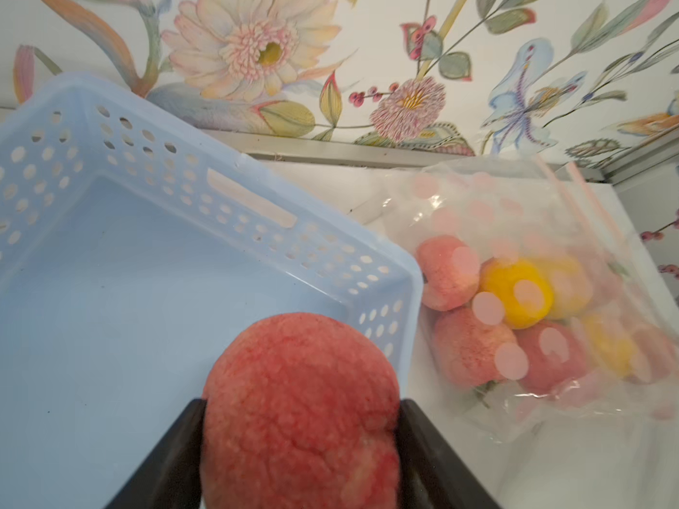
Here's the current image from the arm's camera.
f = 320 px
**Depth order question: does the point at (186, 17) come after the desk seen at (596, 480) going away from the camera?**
nope

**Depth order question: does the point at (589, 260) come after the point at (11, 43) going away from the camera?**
yep

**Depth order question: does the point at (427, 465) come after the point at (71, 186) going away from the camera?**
nope

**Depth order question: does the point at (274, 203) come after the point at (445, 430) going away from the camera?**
nope

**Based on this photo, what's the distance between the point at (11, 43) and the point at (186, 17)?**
12.4 cm

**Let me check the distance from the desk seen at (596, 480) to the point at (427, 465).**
37.7 cm

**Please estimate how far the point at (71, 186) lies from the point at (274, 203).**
14.5 cm

